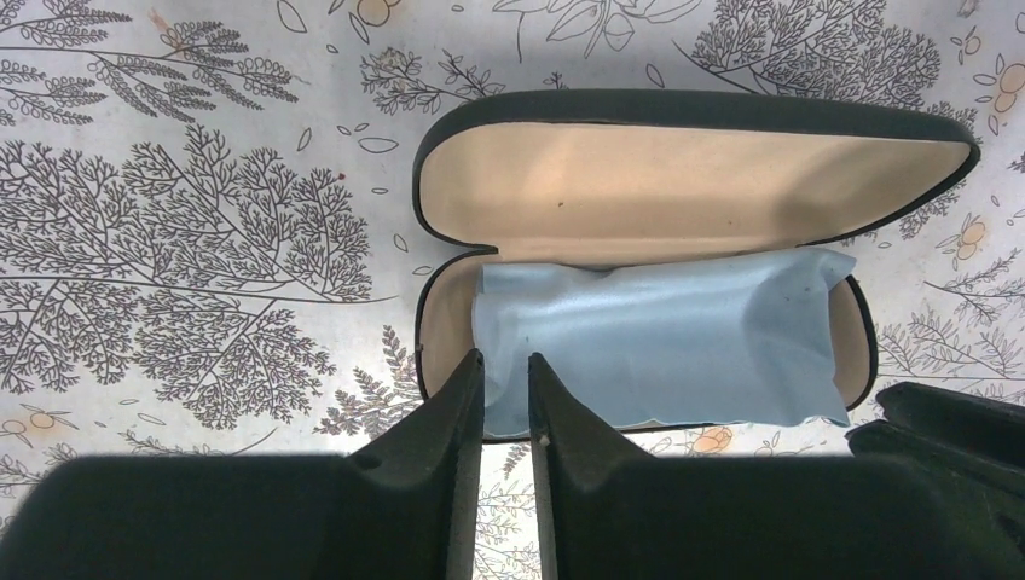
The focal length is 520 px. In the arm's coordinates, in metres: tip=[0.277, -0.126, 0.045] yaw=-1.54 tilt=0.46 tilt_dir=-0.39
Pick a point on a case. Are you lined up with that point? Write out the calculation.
Case: pixel (578, 178)
Going straight down, the gripper lands at: (498, 332)
Gap right in the picture ≈ 0.028 m
Gap up in the picture ≈ 0.044 m
Picture right, in the arm's axes = (cos(yaw), sin(yaw)) = (cos(-1.54), sin(-1.54)) = (0.031, -1.000)
Picture up, in the arm's axes = (-sin(yaw), cos(yaw)) = (1.000, 0.031)
Move = gap right × picture right + gap up × picture up = 0.028 × (0.031, -1.000) + 0.044 × (1.000, 0.031) = (0.045, -0.027) m
Target = tip + move = (0.277, -0.126) + (0.045, -0.027) = (0.322, -0.153) m
Length of the move = √(0.045² + (-0.027)²) = 0.052 m
Lined up (within 0.02 m)? 0.052 ≥ 0.02, so no
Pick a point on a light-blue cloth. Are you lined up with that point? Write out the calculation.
Light-blue cloth: pixel (688, 343)
Going straight down, the gripper lands at: (498, 332)
Gap right in the picture ≈ 0.067 m
Gap up in the picture ≈ -0.013 m
Picture right, in the arm's axes = (cos(yaw), sin(yaw)) = (cos(-1.54), sin(-1.54)) = (0.031, -1.000)
Picture up, in the arm's axes = (-sin(yaw), cos(yaw)) = (1.000, 0.031)
Move = gap right × picture right + gap up × picture up = 0.067 × (0.031, -1.000) + (-0.013) × (1.000, 0.031) = (-0.011, -0.067) m
Target = tip + move = (0.277, -0.126) + (-0.011, -0.067) = (0.266, -0.193) m
Length of the move = √((-0.011)² + (-0.067)²) = 0.068 m
Lined up (within 0.02 m)? 0.068 ≥ 0.02, so no
